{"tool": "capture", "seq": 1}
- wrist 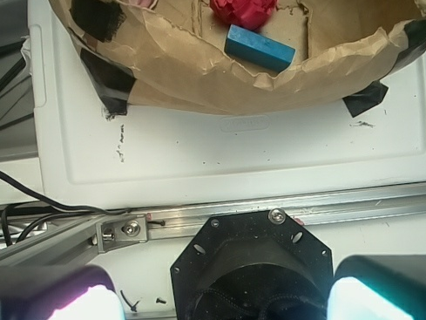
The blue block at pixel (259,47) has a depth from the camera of 26 cm.
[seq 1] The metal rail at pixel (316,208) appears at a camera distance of 28 cm.
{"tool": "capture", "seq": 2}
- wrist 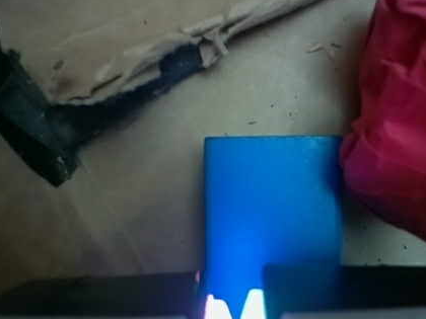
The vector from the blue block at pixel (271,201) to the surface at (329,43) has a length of 5 cm.
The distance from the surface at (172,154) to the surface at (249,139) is 3 cm.
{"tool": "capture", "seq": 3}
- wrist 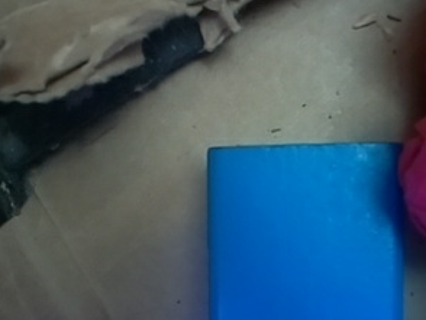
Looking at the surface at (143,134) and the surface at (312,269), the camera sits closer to the surface at (312,269).
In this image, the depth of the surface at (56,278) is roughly 9 cm.
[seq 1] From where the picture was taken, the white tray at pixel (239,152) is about 28 cm away.
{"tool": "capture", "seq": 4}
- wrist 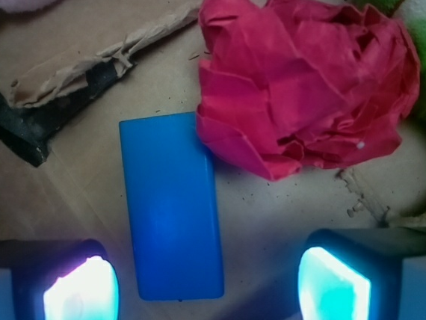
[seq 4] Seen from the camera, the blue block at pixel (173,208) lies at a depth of 8 cm.
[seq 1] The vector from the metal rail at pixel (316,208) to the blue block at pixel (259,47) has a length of 16 cm.
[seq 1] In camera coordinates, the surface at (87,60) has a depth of 21 cm.
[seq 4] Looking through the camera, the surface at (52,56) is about 9 cm away.
